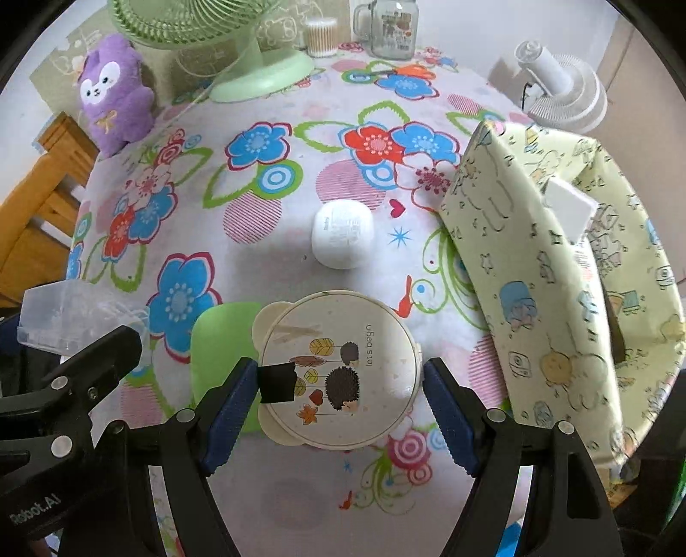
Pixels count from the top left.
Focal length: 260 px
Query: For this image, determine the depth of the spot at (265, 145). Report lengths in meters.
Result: 0.239
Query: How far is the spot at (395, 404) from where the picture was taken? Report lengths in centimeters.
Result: 10.6
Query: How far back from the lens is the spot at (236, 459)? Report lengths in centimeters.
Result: 15.0
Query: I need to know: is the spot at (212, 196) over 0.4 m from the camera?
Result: nope
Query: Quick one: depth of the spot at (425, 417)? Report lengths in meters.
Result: 0.155
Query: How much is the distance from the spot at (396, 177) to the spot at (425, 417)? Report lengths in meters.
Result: 0.195
